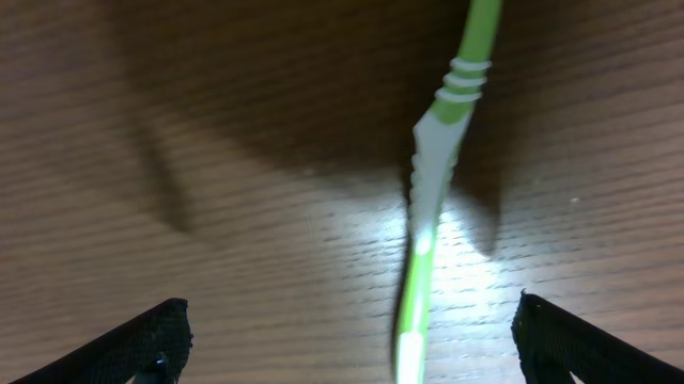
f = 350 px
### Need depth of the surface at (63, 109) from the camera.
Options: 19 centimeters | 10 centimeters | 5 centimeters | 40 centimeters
10 centimeters

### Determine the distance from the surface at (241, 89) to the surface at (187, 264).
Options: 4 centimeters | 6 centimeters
6 centimeters

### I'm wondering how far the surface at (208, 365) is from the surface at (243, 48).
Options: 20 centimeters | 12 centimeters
12 centimeters

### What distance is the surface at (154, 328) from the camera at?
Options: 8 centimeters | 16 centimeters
8 centimeters

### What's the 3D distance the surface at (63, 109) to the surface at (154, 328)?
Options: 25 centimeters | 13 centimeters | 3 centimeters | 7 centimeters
7 centimeters

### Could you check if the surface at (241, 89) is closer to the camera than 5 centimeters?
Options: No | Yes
No

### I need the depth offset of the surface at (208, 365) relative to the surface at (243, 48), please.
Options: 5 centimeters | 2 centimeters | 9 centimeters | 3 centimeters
5 centimeters

